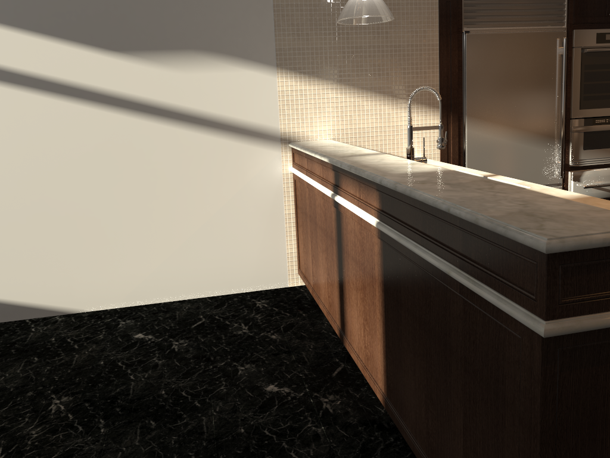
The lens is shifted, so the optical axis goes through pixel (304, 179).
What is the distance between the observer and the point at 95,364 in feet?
9.59

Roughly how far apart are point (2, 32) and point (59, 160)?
2.86 feet

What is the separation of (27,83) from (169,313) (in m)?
1.78

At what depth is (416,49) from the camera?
12.9 feet

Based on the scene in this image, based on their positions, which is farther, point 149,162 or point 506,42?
point 506,42

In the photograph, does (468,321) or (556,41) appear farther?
(556,41)

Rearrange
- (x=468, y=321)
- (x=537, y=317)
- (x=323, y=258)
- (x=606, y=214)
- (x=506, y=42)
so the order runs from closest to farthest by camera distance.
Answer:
(x=537, y=317)
(x=606, y=214)
(x=468, y=321)
(x=323, y=258)
(x=506, y=42)

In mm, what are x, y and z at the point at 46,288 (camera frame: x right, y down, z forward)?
(-1774, 749, 3613)

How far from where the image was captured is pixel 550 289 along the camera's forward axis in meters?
1.11

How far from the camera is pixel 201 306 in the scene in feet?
12.1

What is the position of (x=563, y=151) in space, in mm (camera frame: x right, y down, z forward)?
(2096, -228, 4270)

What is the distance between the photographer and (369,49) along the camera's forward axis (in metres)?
3.86

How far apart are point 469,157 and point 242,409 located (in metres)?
2.65

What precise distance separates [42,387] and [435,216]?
2.28 meters

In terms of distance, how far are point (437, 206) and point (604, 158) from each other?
3.56 m

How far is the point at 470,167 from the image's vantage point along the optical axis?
4.17m

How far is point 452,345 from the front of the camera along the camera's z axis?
5.19 feet

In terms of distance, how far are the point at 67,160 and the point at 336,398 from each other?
7.68 feet

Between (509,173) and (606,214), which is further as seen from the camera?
(509,173)

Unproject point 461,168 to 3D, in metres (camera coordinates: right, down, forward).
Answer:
(1.01, -0.07, 3.39)

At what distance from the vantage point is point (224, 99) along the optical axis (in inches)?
145

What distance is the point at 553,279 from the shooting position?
1.11 metres

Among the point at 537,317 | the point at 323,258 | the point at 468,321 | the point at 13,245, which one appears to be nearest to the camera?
the point at 537,317
